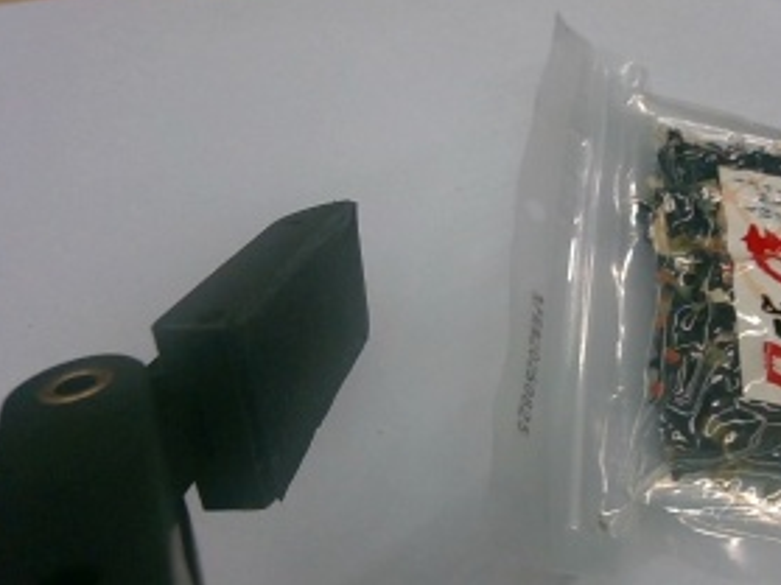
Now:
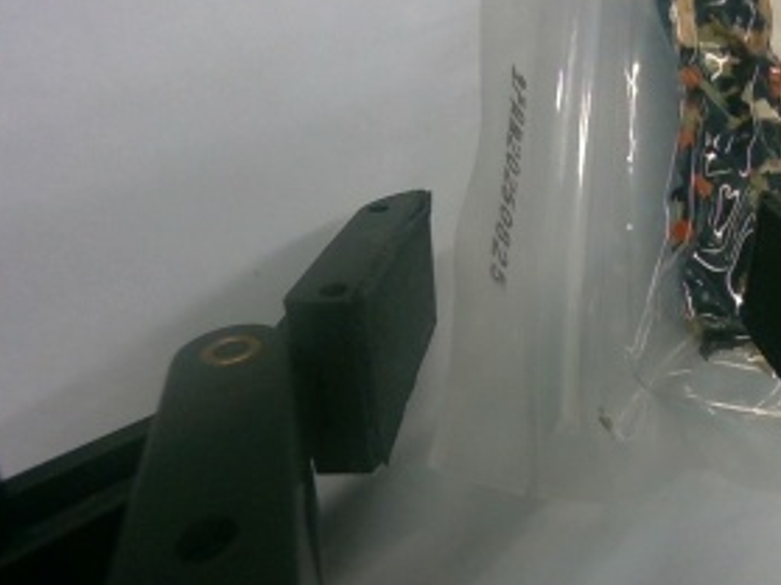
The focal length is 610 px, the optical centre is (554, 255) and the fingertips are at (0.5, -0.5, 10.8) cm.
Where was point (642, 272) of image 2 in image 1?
[628, 420]
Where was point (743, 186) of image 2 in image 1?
[703, 351]
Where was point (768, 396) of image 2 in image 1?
[738, 507]
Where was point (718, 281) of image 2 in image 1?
[685, 422]
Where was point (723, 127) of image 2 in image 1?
[689, 311]
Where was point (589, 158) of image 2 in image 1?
[588, 346]
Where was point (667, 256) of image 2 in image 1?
[646, 407]
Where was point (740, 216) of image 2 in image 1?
[702, 373]
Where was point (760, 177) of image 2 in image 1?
[715, 346]
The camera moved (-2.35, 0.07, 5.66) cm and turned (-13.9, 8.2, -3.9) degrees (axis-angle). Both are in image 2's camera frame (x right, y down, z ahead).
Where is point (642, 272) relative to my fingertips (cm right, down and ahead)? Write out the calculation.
In image 1: (628, 420)
Lens distortion: small
Without the rotation = (628, 420) rotated by (13.9, -8.2, 3.9) degrees = (533, 269)
Disparity in x = 533 - 642 = -109 px
Pixels from centre = 533 - 554 = -21 px
Depth = (focal length * move right - pixels from centre * move ahead) / disparity = (610 * (-2.35) - (-21) * 5.66) / (-109) = (-1433.5 - (-118.86)) / (-109) = -1314.64 / (-109) = 12.1 cm
Right of the camera = (x - centre x) * depth / focal length = (642 - 554) * 12.1 / 610 = 1.7 cm
Down from the camera = (y - centre y) * depth / focal length = (272 - 255) * 12.1 / 610 = 0.3 cm
From the fingertips = (right, down, depth) - fingertips = (1.7, 0.3, 12.1) - (0.5, -0.5, 10.8) = (1.2, 0.8, 1.3) cm
Would the fingertips close on that exact spot? maybe
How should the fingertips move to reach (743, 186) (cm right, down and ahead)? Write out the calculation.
In image 1: (703, 351)
Lens distortion: small
Without the rotation = (703, 351) rotated by (13.9, -8.2, 3.9) degrees = (610, 208)
Disparity in x = 610 - 743 = -133 px
Pixels from centre = 610 - 554 = 56 px
Depth = (focal length * move right - pixels from centre * move ahead) / disparity = (610 * (-2.35) - 56 * 5.66) / (-133) = (-1433.5 - 316.96) / (-133) = -1750.46 / (-133) = 13.2 cm
Right of the camera = (x - centre x) * depth / focal length = (743 - 554) * 13.2 / 610 = 4.1 cm
Down from the camera = (y - centre y) * depth / focal length = (186 - 255) * 13.2 / 610 = -1.5 cm
From the fingertips = (right, down, depth) - fingertips = (4.1, -1.5, 13.2) - (0.5, -0.5, 10.8) = (3.6, -1.0, 2.4) cm
Would the fingertips close on that exact spot? no
